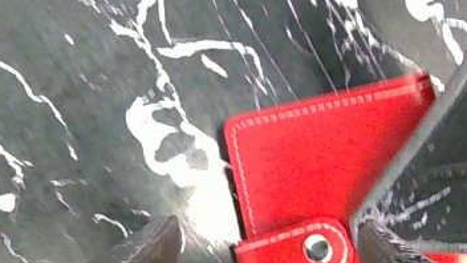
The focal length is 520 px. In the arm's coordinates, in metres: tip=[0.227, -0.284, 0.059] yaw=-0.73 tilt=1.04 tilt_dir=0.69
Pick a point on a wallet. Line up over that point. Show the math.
Wallet: pixel (307, 158)
Going straight down, the gripper lands at: (237, 234)
Offset right in the image: about 0.022 m
Offset up in the image: about 0.026 m
Image right, in the arm's axes = (cos(yaw), sin(yaw)) = (cos(-0.73), sin(-0.73)) = (0.745, -0.667)
Image up, in the arm's axes = (-sin(yaw), cos(yaw)) = (0.667, 0.745)
Move = offset right * image right + offset up * image up = 0.022 * (0.745, -0.667) + 0.026 * (0.667, 0.745) = (0.034, 0.005) m
New position = tip + move = (0.227, -0.284) + (0.034, 0.005) = (0.261, -0.279) m
Distance to move = sqrt(0.034^2 + 0.005^2) = 0.034 m
Lined up already (within 0.02 m)? 0.034 >= 0.02, so no
